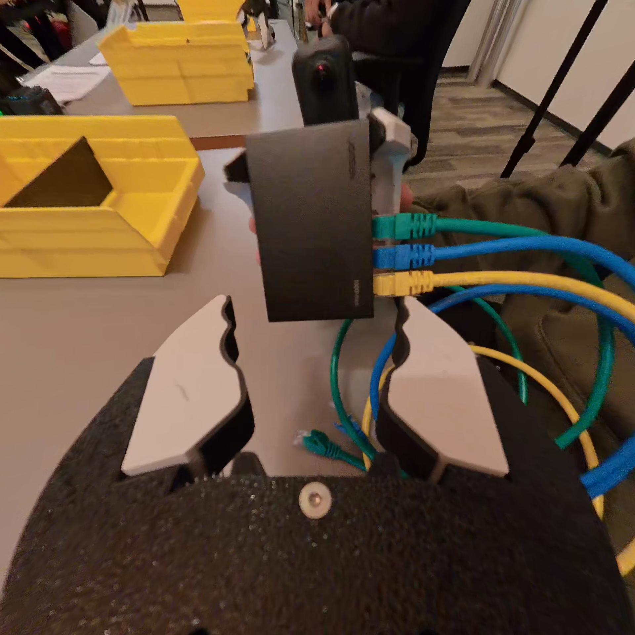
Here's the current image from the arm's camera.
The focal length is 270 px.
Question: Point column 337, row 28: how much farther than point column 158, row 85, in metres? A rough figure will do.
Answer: 0.20 m

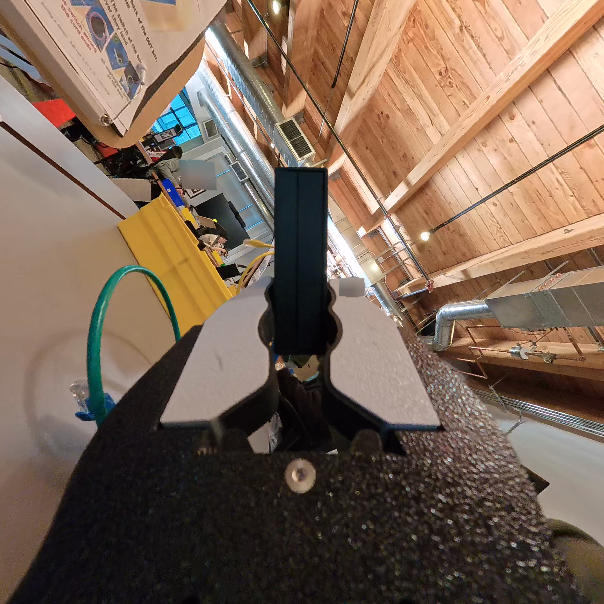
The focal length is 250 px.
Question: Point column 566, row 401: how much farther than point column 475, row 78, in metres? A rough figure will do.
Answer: 0.72 m

